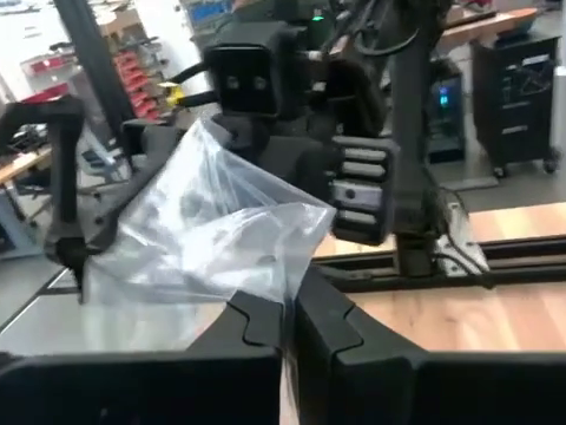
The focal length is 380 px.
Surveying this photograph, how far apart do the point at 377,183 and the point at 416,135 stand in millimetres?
306

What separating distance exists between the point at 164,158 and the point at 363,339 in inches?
6.74

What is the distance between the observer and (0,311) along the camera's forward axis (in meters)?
2.22

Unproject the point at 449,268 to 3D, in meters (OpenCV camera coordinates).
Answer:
(0.232, 0.078, 0.557)

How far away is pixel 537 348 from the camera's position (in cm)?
44.5

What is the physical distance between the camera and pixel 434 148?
2.41 meters

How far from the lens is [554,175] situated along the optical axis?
1.97 metres

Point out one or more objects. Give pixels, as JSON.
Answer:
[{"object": "clear bag", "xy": [278, 294]}]

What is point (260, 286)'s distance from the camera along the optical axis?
8.4cm

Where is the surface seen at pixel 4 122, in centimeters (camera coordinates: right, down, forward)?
(-42.9, -13.9, 54.8)

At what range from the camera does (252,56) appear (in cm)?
20.8

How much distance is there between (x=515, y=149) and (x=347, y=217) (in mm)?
2158

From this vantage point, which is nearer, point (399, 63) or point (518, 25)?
point (399, 63)

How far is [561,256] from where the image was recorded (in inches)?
21.29

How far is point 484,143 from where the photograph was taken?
2221 millimetres

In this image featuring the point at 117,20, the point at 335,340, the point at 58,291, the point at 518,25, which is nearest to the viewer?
the point at 335,340

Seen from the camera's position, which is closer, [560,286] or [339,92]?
[339,92]

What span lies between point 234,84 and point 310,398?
18.8 centimetres
